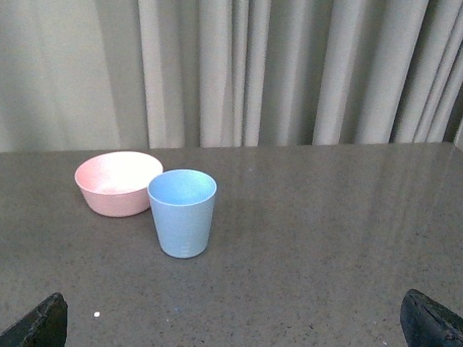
if the hand moves 160 millimetres straight ahead, does it still fall short of the cup at 182,194
Answer yes or no. Answer: Yes
How far do I need to slide sideways to line up with the cup at 182,194? No need to be exact. Answer: 30 millimetres to the left
